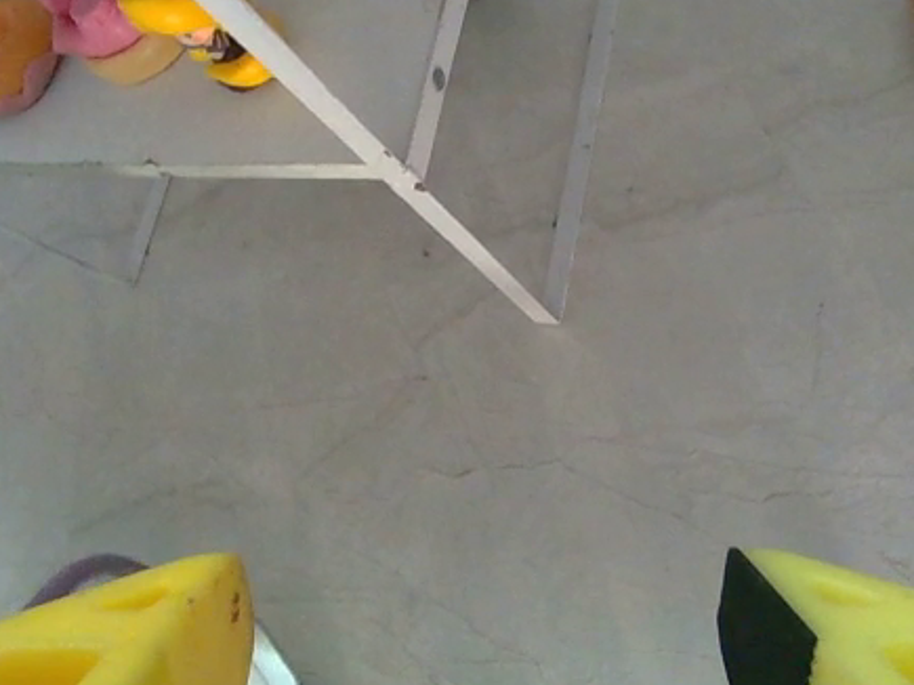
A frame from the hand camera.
The end effector points straight at the pink pig seen at (91, 28) after shifting 5.7 inches left and 0.9 inches up.
The gripper's remaining advance to be level with the pink pig seen at (91, 28) is 9.8 inches.
